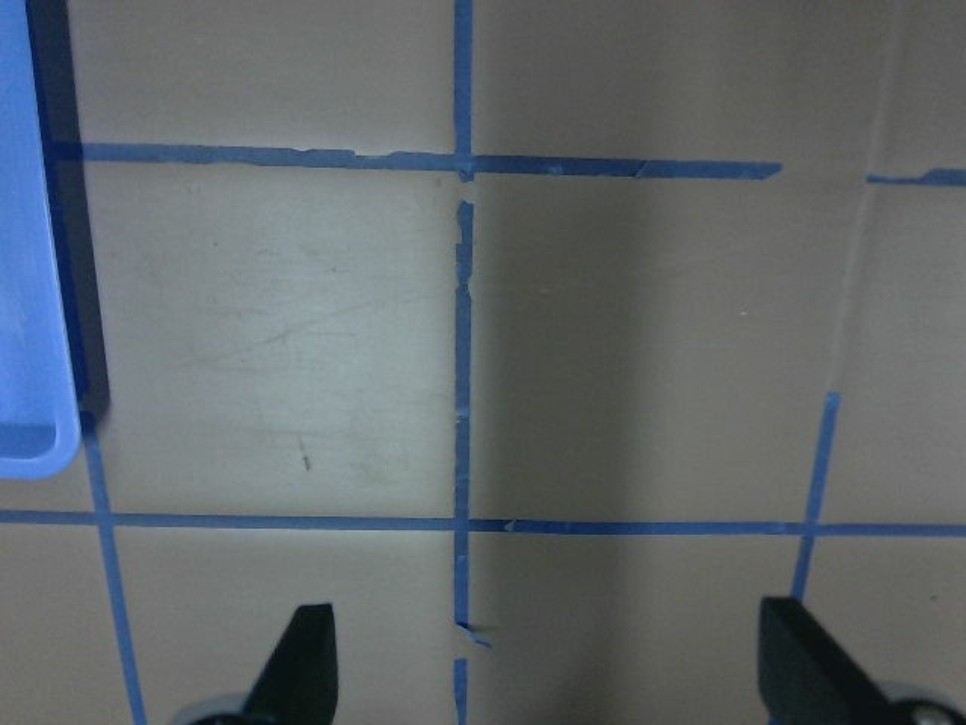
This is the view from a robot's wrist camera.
In the tool frame, the blue tray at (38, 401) is offset from the fingertips by 11.8 inches left, 0.1 inches up and 11.1 inches forward.
